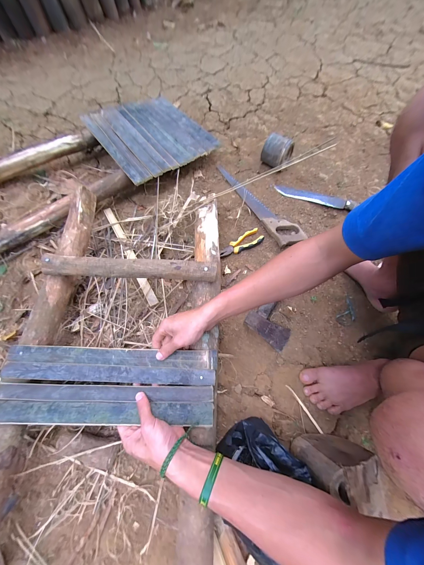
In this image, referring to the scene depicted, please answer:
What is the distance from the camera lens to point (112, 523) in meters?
0.38

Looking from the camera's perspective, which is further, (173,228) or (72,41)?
(72,41)

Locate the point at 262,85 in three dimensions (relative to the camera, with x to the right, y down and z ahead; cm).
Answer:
(26.5, -102.8, 102.0)

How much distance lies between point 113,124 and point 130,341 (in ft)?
2.54

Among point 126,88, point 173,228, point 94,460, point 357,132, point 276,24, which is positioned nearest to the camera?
point 94,460

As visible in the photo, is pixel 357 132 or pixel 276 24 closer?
pixel 357 132

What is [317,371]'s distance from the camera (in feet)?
1.56

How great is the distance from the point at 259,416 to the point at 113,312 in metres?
0.45

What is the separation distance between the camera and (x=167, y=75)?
1.04 m

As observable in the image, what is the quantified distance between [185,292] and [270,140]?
608 mm

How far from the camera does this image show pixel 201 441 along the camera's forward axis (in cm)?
35.3

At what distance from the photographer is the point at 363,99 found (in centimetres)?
95.3

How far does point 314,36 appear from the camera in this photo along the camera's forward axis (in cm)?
123.7

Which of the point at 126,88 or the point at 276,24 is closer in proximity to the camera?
the point at 126,88

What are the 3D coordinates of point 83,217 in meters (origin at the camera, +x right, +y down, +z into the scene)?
(-0.345, -0.174, 0.523)

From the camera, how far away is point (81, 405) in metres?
0.36

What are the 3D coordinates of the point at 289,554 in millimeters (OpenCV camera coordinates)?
(90, 318, 229)

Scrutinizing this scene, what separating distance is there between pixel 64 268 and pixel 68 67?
139.7cm

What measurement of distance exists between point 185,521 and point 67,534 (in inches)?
10.15

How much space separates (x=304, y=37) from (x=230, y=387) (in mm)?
2032

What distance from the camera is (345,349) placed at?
1.661ft

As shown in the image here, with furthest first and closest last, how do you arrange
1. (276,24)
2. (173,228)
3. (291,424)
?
(276,24)
(173,228)
(291,424)

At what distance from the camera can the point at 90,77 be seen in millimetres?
1032
